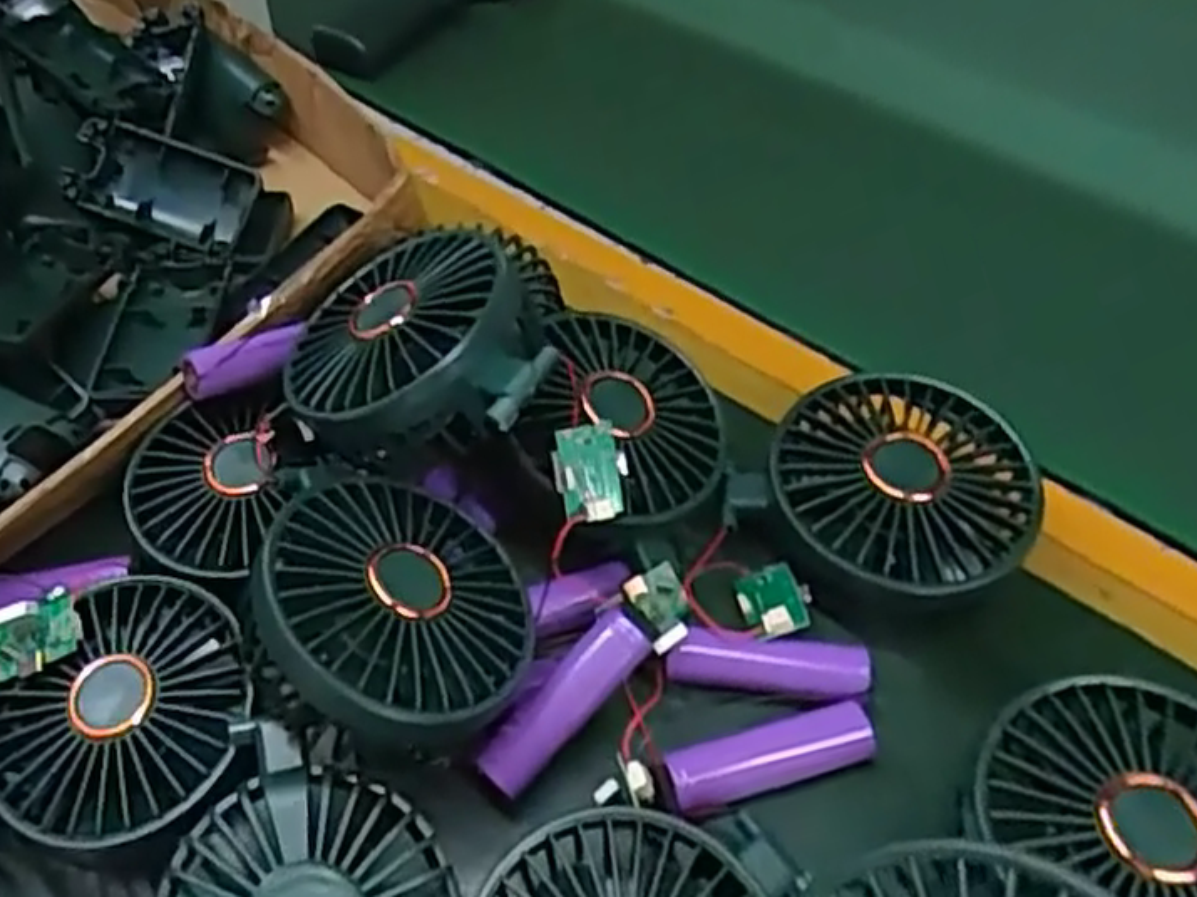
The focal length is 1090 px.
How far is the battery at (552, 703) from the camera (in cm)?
35.1
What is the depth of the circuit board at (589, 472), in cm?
35.6
